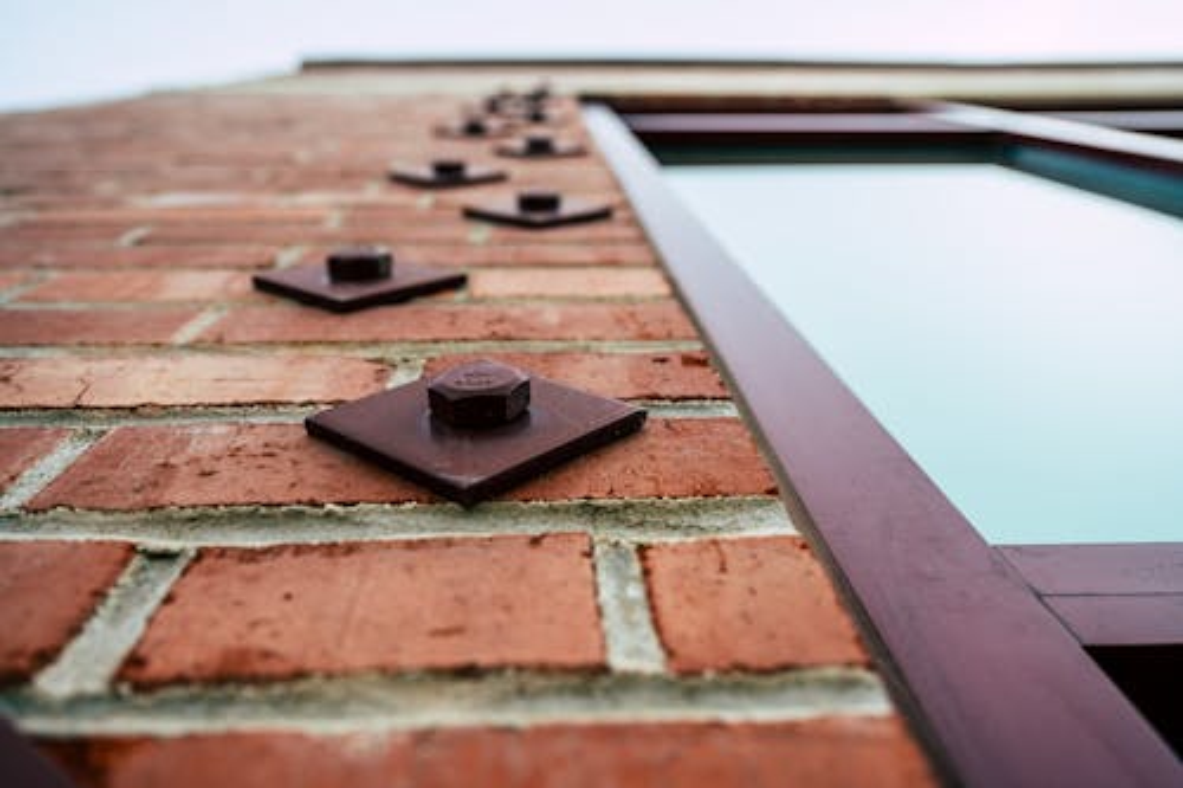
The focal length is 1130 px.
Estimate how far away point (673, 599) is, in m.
0.26
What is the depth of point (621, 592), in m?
0.26
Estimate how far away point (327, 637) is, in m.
0.25
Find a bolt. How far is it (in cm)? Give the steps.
Pixel: (479, 394)
Edges: (429, 398), (528, 391)
Apparent size = √((528 − 429)² + (398 − 391)²) = 99 px
Real size ≈ 2.8 cm
Depth = focal length × real size ÷ apparent size = 1130 × 2.8 ÷ 99 = 32.0 cm
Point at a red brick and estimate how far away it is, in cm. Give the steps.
Pixel: (351, 476)
Edges: (31, 505), (763, 462)
Apparent size = √((763 − 31)² + (505 − 462)²) = 733 px
Real size ≈ 20.3 cm
Depth = focal length × real size ÷ apparent size = 1130 × 20.3 ÷ 733 = 31.3 cm
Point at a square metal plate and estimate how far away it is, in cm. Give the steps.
Pixel: (474, 448)
Edges: (313, 436), (640, 427)
Apparent size = √((640 − 313)² + (436 − 427)²) = 327 px
Real size ≈ 9.1 cm
Depth = focal length × real size ÷ apparent size = 1130 × 9.1 ÷ 327 = 31.4 cm
